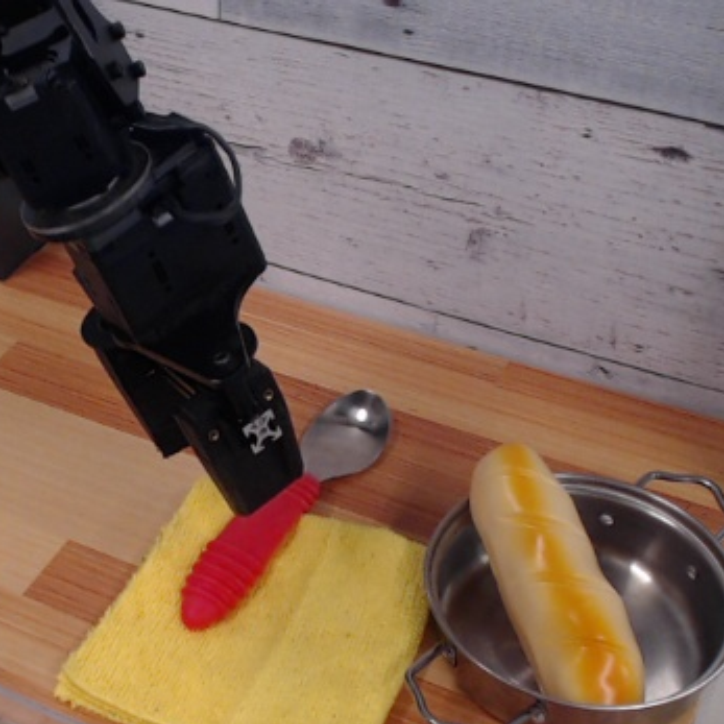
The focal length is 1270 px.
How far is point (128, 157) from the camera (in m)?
0.350
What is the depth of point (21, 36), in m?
0.353
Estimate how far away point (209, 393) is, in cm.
35.8
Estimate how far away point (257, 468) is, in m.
0.385
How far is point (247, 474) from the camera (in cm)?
38.4
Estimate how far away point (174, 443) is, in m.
0.437
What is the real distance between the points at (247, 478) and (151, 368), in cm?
6.0
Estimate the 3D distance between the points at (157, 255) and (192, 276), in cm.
1.4
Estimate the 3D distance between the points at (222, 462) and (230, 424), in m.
0.012
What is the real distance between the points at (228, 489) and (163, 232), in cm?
7.8
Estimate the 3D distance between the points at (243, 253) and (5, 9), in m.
0.100
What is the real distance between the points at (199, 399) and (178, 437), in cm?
7.6
